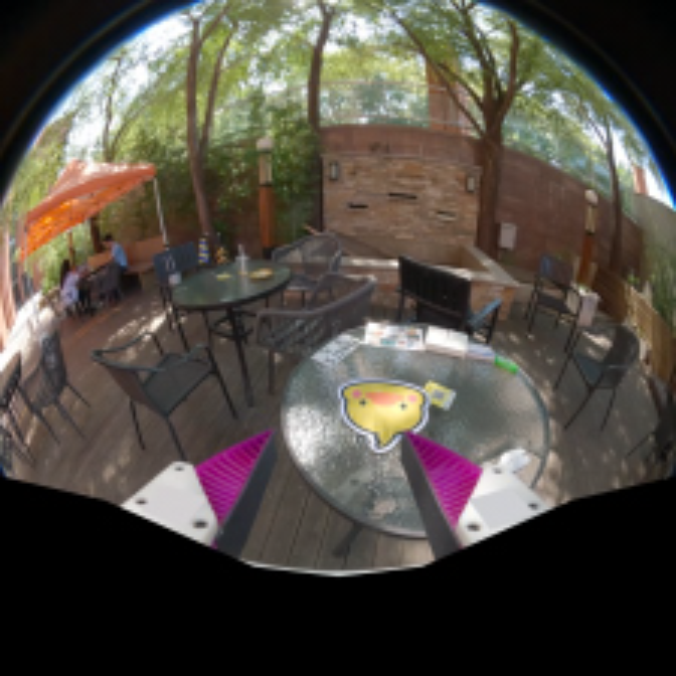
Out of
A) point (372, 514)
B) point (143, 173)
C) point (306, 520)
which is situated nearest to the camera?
point (372, 514)

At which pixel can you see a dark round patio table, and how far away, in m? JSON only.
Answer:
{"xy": [221, 288], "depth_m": 1.415}

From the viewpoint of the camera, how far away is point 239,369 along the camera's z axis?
6.354 feet

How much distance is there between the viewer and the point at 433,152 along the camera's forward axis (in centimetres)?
332.9

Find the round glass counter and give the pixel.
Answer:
(454,387)

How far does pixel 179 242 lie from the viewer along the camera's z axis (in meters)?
4.031

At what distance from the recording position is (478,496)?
78 millimetres

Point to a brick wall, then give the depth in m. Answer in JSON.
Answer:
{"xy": [393, 188], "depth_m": 3.684}

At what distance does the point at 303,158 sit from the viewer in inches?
121.92

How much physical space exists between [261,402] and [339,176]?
146.75 inches

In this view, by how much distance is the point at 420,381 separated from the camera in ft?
2.417

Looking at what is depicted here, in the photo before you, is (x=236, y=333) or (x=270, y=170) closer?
(x=236, y=333)

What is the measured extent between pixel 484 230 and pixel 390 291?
2405mm

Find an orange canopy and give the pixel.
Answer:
[86,200]

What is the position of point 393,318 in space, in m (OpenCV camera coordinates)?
(0.554, -0.188, 2.600)

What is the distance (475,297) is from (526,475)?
8.009 feet

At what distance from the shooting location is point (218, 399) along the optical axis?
1652 mm

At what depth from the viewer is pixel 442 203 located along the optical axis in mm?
3634

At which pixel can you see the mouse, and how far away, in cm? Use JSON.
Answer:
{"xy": [514, 463], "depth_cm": 44.9}

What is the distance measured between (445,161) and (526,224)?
1.917 meters

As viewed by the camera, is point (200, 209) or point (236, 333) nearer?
point (236, 333)

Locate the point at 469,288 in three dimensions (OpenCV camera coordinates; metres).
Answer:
(0.639, -0.239, 1.165)
